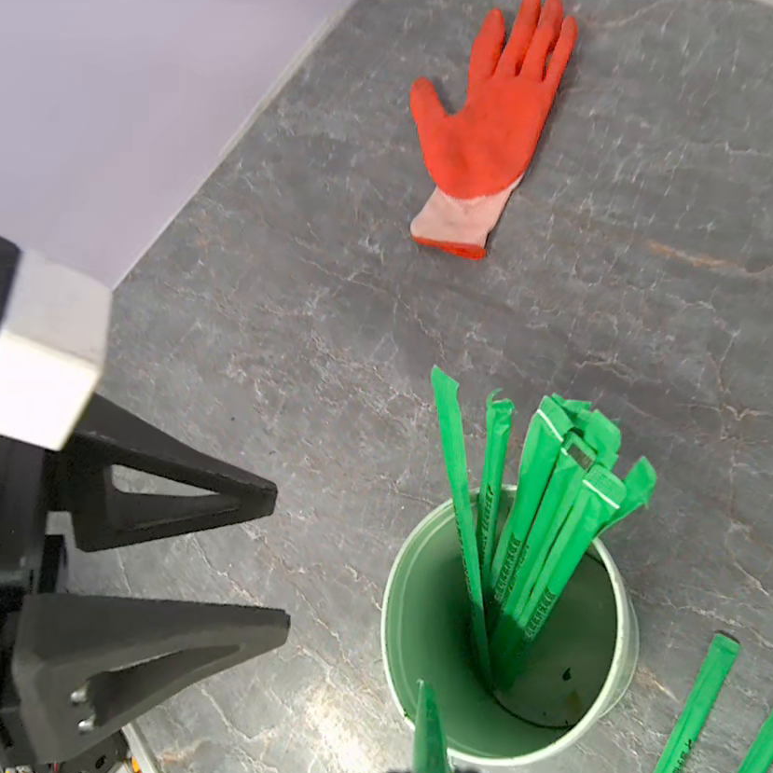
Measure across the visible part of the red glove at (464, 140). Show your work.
Actual span ≈ 19.1 cm
Endpoints: (426, 244), (505, 34)
Apparent span = √((505 − 426)² + (244 − 34)²) = 224 px
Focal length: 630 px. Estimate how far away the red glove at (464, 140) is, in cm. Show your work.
Distance = focal length × actual span ÷ apparent span = 630 × 19.1 ÷ 224 = 53.7 cm
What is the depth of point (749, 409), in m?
0.397
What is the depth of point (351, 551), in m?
0.462
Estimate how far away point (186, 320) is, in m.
0.581
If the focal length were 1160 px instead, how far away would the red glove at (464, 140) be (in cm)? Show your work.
Distance = focal length × actual span ÷ apparent span = 1160 × 19.1 ÷ 224 = 98.9 cm
